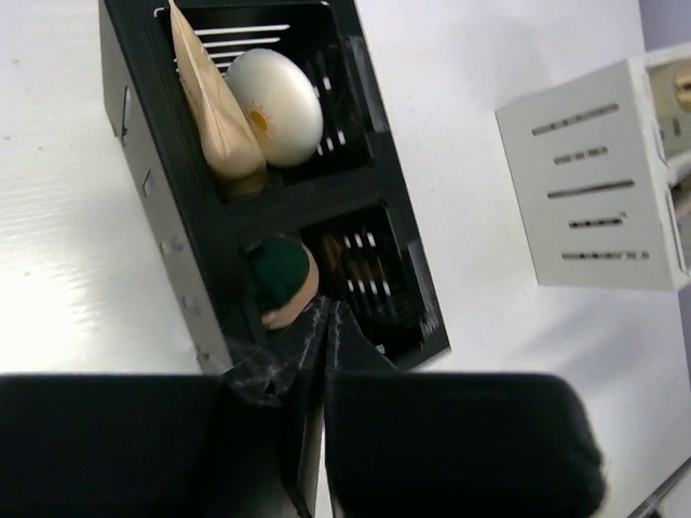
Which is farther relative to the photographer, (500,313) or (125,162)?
(500,313)

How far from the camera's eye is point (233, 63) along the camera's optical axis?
20.7 cm

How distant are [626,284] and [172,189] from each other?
1.252ft

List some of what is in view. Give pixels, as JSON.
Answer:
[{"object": "black organizer box", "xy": [162, 200]}]

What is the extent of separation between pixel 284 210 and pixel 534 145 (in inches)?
12.34

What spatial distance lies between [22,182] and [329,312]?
0.218 meters

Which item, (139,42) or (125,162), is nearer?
(139,42)

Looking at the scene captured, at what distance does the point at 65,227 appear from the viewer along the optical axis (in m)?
0.247

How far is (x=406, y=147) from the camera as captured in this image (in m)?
0.369

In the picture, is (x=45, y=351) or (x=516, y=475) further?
(x=45, y=351)

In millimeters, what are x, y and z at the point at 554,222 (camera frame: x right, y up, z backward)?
(203, 39, -410)

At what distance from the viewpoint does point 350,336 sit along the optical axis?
0.106 m

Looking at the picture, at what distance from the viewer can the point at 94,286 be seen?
10.01 inches

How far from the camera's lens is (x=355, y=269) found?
247 mm

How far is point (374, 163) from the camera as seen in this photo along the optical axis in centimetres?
20.0

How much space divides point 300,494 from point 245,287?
10.4 cm

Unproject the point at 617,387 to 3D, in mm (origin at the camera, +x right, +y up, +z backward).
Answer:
(338, -156, -522)

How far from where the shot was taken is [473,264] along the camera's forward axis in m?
0.406
